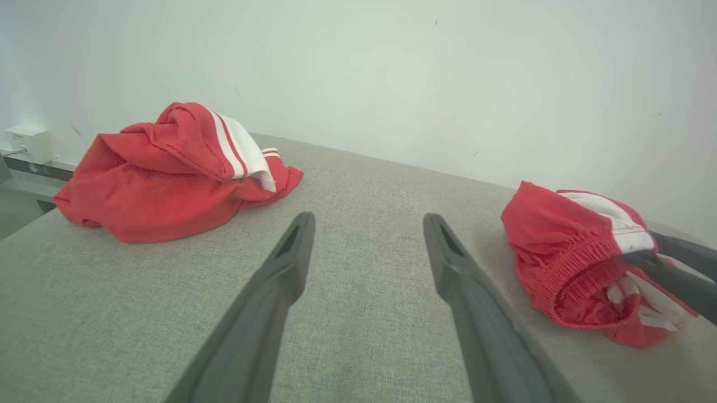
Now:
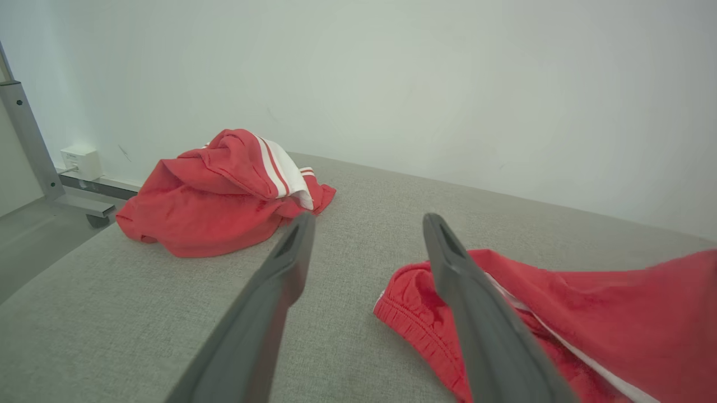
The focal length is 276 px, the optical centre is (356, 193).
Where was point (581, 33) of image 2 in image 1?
[553, 21]
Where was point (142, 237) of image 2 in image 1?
[84, 221]
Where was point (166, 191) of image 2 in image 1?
[106, 169]
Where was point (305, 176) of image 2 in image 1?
[268, 156]
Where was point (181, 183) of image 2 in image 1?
[123, 161]
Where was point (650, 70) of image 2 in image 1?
[617, 60]
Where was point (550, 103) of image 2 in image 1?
[521, 91]
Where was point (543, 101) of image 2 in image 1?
[514, 88]
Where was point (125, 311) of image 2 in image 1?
[62, 302]
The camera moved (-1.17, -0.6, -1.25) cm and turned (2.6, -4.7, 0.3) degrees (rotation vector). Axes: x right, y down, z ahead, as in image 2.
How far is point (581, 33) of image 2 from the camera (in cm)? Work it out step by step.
Match in image 1: (553, 21)
Lens distortion: too large to triangulate
Depth ≈ 51.3 cm
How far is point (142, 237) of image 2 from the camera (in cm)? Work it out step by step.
Match in image 1: (84, 221)
Lens distortion: too large to triangulate
Depth ≈ 26.7 cm
